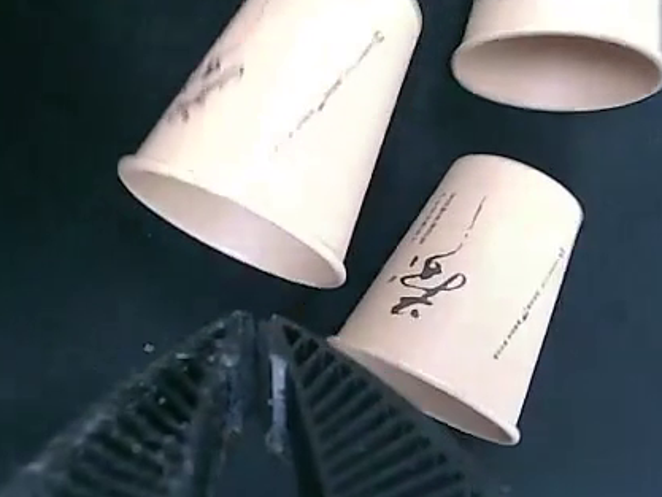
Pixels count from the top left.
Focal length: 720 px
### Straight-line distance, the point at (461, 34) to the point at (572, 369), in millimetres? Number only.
147

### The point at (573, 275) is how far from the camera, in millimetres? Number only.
305

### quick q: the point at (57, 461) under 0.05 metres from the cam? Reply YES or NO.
NO

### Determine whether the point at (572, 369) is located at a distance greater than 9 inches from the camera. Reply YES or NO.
YES

